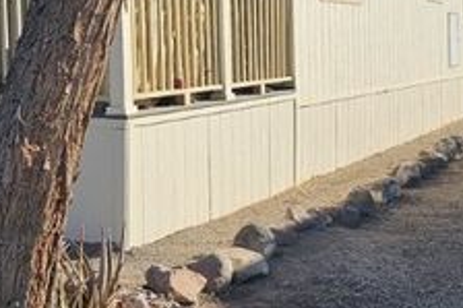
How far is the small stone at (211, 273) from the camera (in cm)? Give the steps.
Opposite edges: (201, 254), (227, 287)
Actual size: about 21.9 cm
Size in pixels = sqrt((227 - 201)^2 + (287 - 254)^2) = 42 px
Focal length: about 880 px
Depth = focal length * actual size / size in pixels = 880 * 21.9 / 42 = 458.9 cm
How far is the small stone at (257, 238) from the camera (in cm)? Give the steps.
Opposite edges: (236, 233), (276, 249)
Actual size: about 25.8 cm
Size in pixels = sqrt((276 - 236)^2 + (249 - 233)^2) = 43 px
Depth = focal length * actual size / size in pixels = 880 * 25.8 / 43 = 528.0 cm
